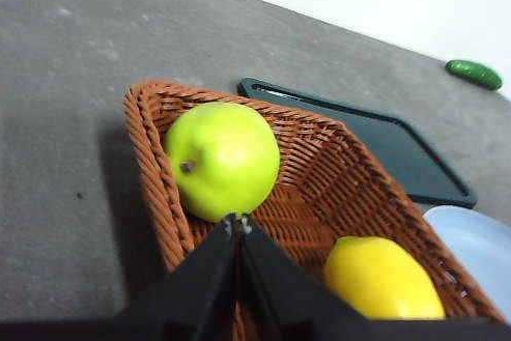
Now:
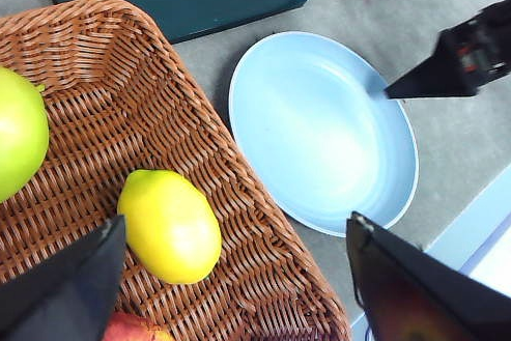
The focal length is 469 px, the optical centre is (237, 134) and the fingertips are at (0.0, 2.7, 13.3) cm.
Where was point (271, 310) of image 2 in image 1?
out of view
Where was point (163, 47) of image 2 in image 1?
[369, 157]
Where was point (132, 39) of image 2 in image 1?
[338, 151]
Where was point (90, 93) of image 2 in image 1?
[290, 194]
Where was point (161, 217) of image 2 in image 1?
[383, 267]
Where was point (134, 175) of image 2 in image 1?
[346, 240]
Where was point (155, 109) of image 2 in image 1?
[354, 212]
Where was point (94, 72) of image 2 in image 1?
[296, 178]
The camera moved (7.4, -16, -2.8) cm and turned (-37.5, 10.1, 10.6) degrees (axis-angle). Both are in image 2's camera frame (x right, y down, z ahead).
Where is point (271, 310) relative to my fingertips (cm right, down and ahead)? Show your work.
Same point in image 1: out of view, so can't triangulate
Depth: about 32.3 cm
Right of the camera = (x - centre x) * depth / focal length = (271 - 237) * 32.3 / 469 = 2.3 cm
Down from the camera = (y - centre y) * depth / focal length = (310 - 134) * 32.3 / 469 = 12.1 cm
From the fingertips = (right, down, depth) - fingertips = (2.3, 12.1, 32.3) - (0.0, 2.7, 13.3) = (2.3, 9.4, 19.0) cm
Between the fingers? no
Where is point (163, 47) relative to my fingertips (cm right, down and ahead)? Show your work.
Same point in image 1: (369, 157)
Lens distortion: small
Without the rotation = (369, 157) rotated by (37.5, -10.1, -10.6) degrees = (269, -208)
Shift in y = -208 - 47 = -255 px
Pixels from centre = -208 - 134 = -342 px
Depth = (focal length * move down - pixels from centre * move ahead) / shift = (469 * (-16) - (-342) * (-2.8)) / (-255) = (-7504 - 957.6) / (-255) = -8461.6 / (-255) = 33.2 cm
Right of the camera = (x - centre x) * depth / focal length = (163 - 237) * 33.2 / 469 = -5.2 cm
Down from the camera = (y - centre y) * depth / focal length = (47 - 134) * 33.2 / 469 = -6.2 cm
From the fingertips = (right, down, depth) - fingertips = (-5.2, -6.2, 33.2) - (0.0, 2.7, 13.3) = (-5.2, -8.9, 19.9) cm
Between the fingers? no
